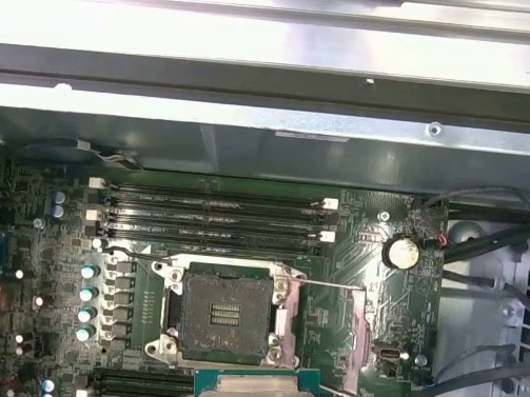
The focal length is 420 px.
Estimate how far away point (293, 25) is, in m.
0.30
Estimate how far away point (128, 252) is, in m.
0.28
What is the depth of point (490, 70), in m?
0.30
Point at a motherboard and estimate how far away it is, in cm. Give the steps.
Position in the image: (145, 278)
Edge pixels: (0, 332), (431, 359)
Size in pixels = √((431 − 0)² + (359 − 332)²) = 432 px
Physical size ≈ 29.1 cm
Distance = focal length × physical size ÷ size in pixels = 420 × 29.1 ÷ 432 = 28.3 cm
